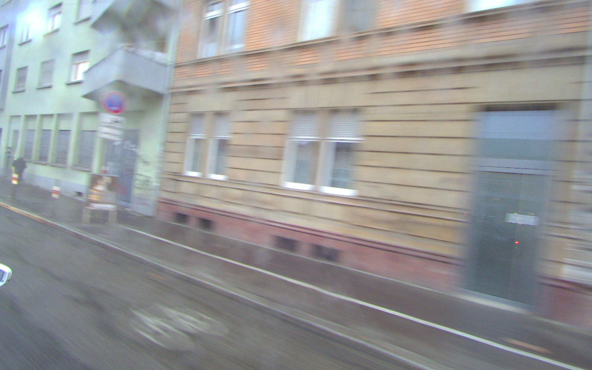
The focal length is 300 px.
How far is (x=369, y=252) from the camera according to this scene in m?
6.26

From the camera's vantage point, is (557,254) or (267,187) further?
(267,187)

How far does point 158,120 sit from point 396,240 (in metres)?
8.64

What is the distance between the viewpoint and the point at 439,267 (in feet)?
18.3

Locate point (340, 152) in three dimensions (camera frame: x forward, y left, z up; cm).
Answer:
(752, -106, 98)

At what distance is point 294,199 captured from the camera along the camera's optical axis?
24.1ft

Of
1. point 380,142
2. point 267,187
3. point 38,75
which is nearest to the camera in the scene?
point 380,142

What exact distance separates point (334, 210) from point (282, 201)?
1391 mm

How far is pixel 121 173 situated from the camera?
847 centimetres

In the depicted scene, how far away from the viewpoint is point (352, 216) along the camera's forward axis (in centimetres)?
658

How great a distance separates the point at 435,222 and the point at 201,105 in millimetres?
7312

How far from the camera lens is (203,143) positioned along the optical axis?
10081 millimetres

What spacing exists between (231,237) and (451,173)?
5503mm

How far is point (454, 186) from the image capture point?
5604 mm

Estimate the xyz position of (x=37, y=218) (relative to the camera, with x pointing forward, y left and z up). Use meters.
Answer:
(8.03, 6.86, -0.63)

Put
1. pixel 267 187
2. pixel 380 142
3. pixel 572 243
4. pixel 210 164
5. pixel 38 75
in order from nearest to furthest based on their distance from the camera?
pixel 572 243 → pixel 380 142 → pixel 267 187 → pixel 210 164 → pixel 38 75

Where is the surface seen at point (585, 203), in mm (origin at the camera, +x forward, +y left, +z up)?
(4672, -4416, -158)

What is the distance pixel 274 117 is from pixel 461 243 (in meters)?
5.06

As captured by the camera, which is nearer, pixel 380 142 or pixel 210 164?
pixel 380 142

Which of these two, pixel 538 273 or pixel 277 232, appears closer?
pixel 538 273

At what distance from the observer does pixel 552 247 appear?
4982 millimetres

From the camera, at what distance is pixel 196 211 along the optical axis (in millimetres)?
9044

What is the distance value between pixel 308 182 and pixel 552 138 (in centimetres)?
493
